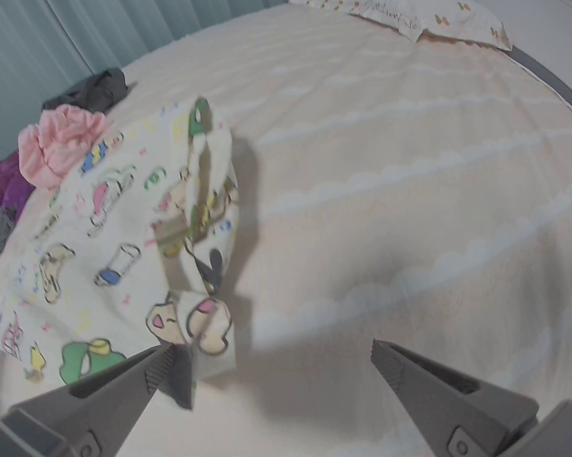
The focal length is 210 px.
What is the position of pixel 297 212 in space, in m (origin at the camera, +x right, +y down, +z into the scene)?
(0.008, -0.011, 0.144)

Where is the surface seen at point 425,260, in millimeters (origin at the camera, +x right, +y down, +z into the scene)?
(84, 18, 115)

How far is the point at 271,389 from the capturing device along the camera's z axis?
9.1cm

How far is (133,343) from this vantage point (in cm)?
9.3

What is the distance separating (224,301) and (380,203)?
119 millimetres

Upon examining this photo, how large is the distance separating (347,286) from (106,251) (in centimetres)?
16.1

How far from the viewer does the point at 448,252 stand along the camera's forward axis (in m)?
0.114

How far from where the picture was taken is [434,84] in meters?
0.207

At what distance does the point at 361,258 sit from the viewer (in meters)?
0.122

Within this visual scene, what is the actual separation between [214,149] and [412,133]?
16.7 centimetres

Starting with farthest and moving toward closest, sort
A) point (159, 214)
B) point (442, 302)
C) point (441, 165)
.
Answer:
point (441, 165) → point (159, 214) → point (442, 302)

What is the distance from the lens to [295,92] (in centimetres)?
22.4

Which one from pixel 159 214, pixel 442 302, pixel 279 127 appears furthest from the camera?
pixel 279 127

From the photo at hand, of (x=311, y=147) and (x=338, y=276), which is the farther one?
(x=311, y=147)

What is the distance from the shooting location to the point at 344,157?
0.537 ft

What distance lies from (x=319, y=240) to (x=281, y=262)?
2.7 centimetres

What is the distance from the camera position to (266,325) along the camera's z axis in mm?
109

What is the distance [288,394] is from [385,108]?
0.247 meters

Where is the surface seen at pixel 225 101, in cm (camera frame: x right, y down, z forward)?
(-7.4, -16.1, 23.9)

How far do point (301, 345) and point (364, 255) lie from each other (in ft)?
0.206

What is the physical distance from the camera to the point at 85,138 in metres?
0.272

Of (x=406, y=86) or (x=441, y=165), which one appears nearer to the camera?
(x=441, y=165)

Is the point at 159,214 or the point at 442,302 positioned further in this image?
the point at 159,214
